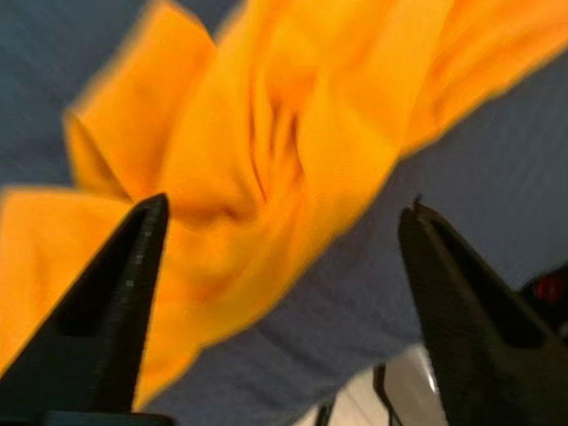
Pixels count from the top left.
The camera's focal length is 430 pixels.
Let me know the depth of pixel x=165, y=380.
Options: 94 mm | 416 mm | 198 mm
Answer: 198 mm
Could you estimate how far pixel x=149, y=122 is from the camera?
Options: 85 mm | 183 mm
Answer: 183 mm
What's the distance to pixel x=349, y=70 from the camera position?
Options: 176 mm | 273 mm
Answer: 176 mm
